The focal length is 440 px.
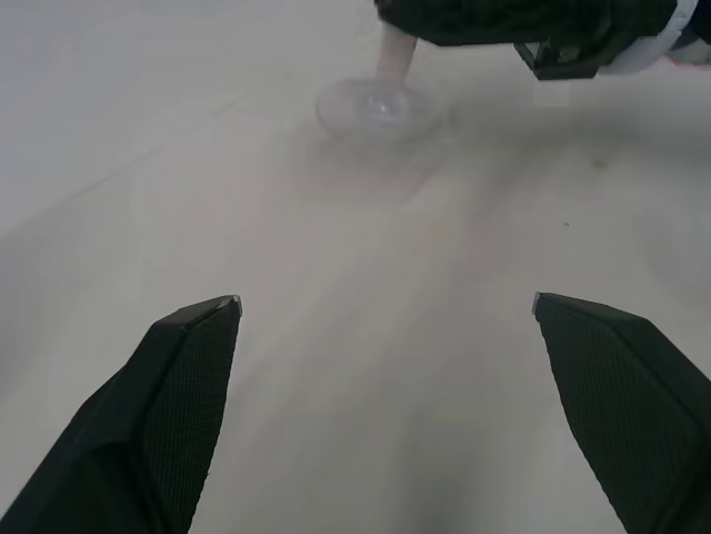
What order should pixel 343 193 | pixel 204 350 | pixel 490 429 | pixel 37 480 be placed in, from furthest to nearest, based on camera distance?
pixel 343 193 > pixel 490 429 > pixel 204 350 > pixel 37 480

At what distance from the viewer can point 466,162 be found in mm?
261

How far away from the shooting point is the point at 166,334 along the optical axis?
2.89 inches

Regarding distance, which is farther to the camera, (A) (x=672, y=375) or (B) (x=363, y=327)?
(B) (x=363, y=327)

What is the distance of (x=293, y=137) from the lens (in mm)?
273

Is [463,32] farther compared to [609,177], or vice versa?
[609,177]

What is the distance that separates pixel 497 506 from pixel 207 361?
4.08 inches

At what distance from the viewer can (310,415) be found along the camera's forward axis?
0.161 m

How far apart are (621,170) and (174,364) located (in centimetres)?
27.3

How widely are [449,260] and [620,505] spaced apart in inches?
5.96

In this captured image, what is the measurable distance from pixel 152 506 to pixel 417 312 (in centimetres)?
14.8

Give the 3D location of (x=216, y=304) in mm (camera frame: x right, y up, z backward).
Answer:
(-30, -8, -93)

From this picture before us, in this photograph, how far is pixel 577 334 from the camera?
85mm

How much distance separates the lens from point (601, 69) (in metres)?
0.204

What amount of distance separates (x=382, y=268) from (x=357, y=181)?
63mm

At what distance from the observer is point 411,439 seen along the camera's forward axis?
0.518ft

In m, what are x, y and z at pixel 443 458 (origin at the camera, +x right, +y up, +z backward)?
(0.030, -0.066, -0.151)

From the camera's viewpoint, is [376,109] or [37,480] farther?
[376,109]

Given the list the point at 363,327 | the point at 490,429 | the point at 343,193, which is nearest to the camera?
the point at 490,429

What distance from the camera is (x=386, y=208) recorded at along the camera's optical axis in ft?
0.783

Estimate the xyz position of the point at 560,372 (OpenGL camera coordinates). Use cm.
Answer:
(4.3, -2.2, -9.2)

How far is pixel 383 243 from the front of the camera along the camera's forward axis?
0.224m

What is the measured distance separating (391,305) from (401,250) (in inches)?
1.32
